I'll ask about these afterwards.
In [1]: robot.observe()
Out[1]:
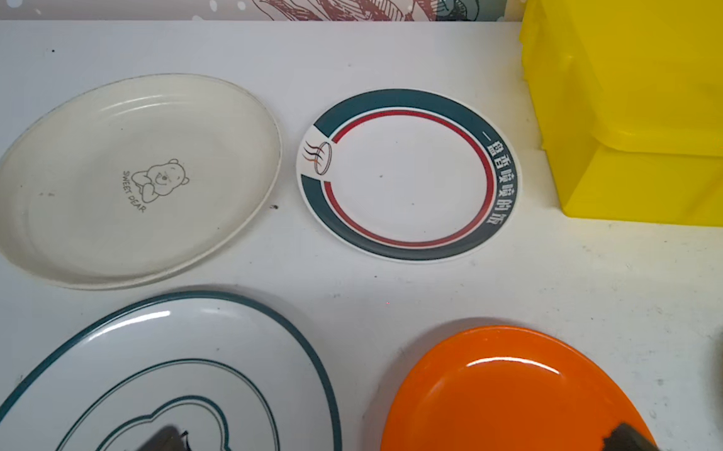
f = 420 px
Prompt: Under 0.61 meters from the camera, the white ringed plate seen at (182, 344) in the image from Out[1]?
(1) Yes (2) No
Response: 1

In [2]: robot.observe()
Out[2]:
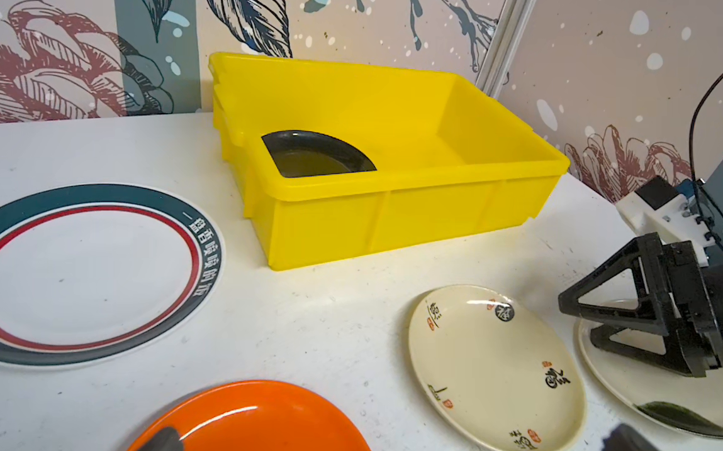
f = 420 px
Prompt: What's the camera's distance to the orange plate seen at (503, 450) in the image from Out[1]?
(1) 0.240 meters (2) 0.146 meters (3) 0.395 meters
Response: 1

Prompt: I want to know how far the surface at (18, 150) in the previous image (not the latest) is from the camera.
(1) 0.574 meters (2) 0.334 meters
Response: 2

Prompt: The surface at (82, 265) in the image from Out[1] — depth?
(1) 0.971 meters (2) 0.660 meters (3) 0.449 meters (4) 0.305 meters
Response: 4

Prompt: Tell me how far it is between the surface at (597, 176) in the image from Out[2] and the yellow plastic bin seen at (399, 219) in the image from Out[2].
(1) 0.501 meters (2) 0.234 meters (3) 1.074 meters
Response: 1

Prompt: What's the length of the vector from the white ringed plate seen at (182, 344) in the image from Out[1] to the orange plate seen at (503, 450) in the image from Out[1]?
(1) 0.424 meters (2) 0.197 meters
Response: 2

